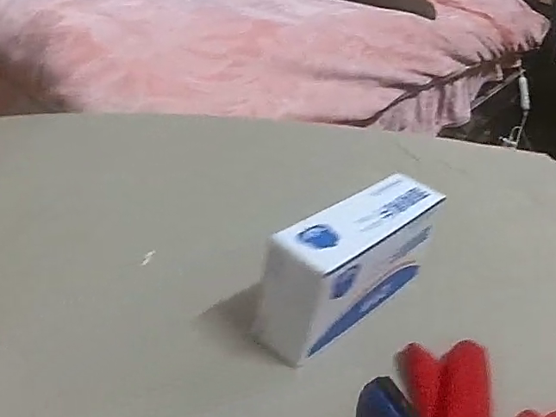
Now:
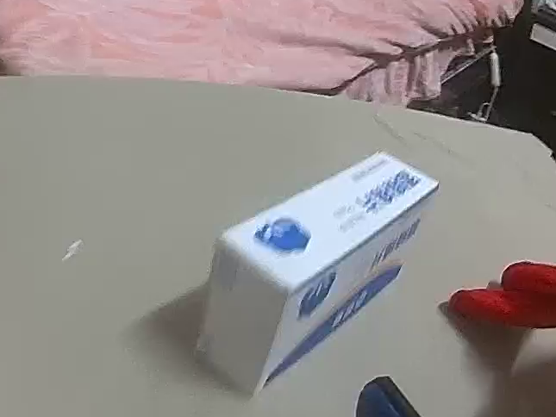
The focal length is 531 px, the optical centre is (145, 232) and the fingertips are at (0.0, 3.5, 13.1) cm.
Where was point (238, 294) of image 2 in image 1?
[285, 281]
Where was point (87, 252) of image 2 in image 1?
[156, 261]
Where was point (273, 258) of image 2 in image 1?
[310, 252]
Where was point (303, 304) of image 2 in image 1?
[335, 288]
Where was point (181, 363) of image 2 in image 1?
[238, 342]
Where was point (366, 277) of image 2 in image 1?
[387, 271]
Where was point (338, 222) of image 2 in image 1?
[360, 227]
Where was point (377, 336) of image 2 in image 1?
[396, 323]
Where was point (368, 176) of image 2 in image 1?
[386, 191]
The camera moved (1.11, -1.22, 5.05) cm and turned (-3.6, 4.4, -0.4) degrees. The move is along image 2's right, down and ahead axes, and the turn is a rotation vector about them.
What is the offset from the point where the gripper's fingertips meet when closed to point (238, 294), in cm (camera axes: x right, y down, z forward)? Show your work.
Same point in image 1: (285, 281)
Lens distortion: small
With the camera's turn undone = (285, 281) rotated by (3.6, -4.4, 0.4) degrees = (241, 248)
Shift in y = 248 - 294 = -46 px
Pixels from centre = 248 - 232 = 16 px
Depth = (focal length · move down - pixels from centre · move ahead) / shift = (531 · (-1.22) - 16 · 5.05) / (-46) = (-647.82 - 80.8) / (-46) = -728.62 / (-46) = 15.8 cm
Right of the camera = (x - centre x) · depth / focal length = (238 - 145) · 15.8 / 531 = 2.8 cm
Down from the camera = (y - centre y) · depth / focal length = (294 - 232) · 15.8 / 531 = 1.8 cm
Offset = (right, down, depth) - fingertips = (2.8, 1.8, 15.8) - (0.0, 3.5, 13.1) = (2.8, -1.7, 2.7) cm
Would the fingertips close on that exact spot? no
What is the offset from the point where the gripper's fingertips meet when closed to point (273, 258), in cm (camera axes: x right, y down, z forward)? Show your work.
Same point in image 1: (310, 252)
Lens distortion: small
With the camera's turn undone = (310, 252) rotated by (3.6, -4.4, 0.4) degrees = (266, 220)
Shift in y = 220 - 258 = -38 px
Pixels from centre = 220 - 232 = -12 px
Depth = (focal length · move down - pixels from centre · move ahead) / shift = (531 · (-1.22) - (-12) · 5.05) / (-38) = (-647.82 - (-60.6)) / (-38) = -587.22 / (-38) = 15.5 cm
Right of the camera = (x - centre x) · depth / focal length = (273 - 145) · 15.5 / 531 = 3.7 cm
Down from the camera = (y - centre y) · depth / focal length = (258 - 232) · 15.5 / 531 = 0.8 cm
Offset = (right, down, depth) - fingertips = (3.7, 0.8, 15.5) - (0.0, 3.5, 13.1) = (3.7, -2.7, 2.4) cm
Would the fingertips close on that exact spot? no
